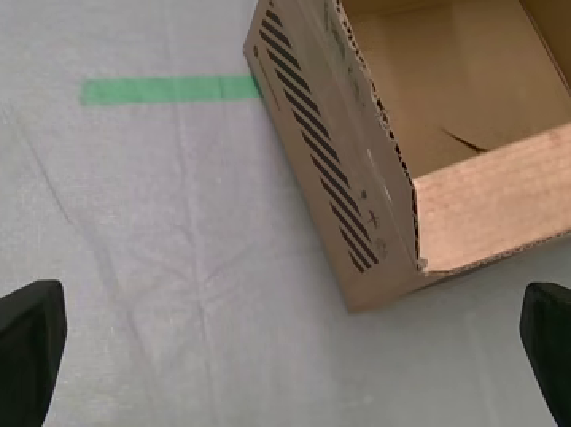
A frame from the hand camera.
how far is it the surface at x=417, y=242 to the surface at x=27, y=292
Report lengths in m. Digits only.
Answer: 0.150
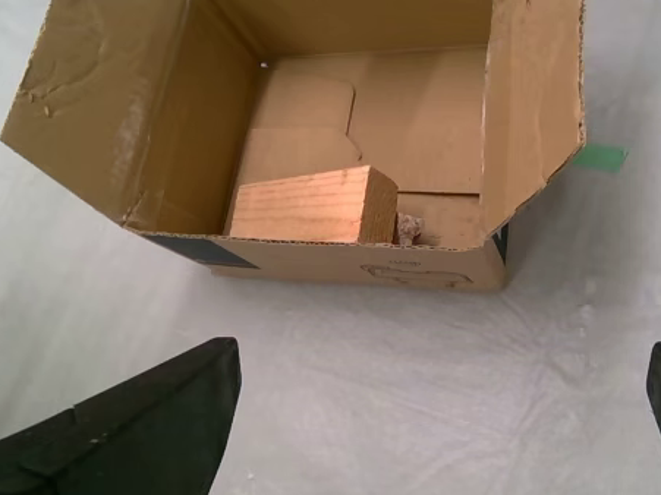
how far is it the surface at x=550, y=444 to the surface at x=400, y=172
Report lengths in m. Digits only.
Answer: 0.211
